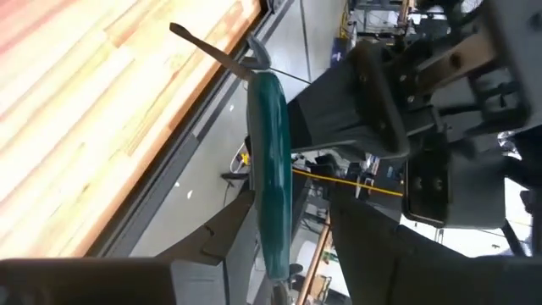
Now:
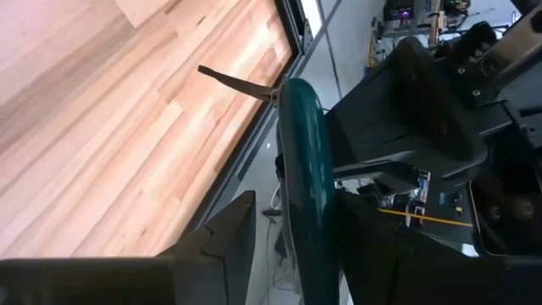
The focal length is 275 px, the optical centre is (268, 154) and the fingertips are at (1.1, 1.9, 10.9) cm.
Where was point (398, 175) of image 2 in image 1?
[349, 152]
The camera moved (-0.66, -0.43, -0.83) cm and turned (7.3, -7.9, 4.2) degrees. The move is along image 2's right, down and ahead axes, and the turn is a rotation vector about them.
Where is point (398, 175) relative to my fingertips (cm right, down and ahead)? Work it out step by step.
Match in image 1: (349, 152)
Lens distortion: small
With the camera's turn undone = (349, 152) rotated by (-7.3, 7.9, -4.2) degrees = (394, 180)
Parallax in y = 180 - 175 = 5 px, too small to triangulate
Depth ~ 14.7 cm
Right of the camera = (x - centre x) * depth / focal length = (398 - 268) * 14.7 / 275 = 6.9 cm
Down from the camera = (y - centre y) * depth / focal length = (175 - 154) * 14.7 / 275 = 1.1 cm
Offset = (right, down, depth) - fingertips = (6.9, 1.1, 14.7) - (1.1, 1.9, 10.9) = (5.8, -0.8, 3.8) cm
Would closing now pinch that exact spot? no
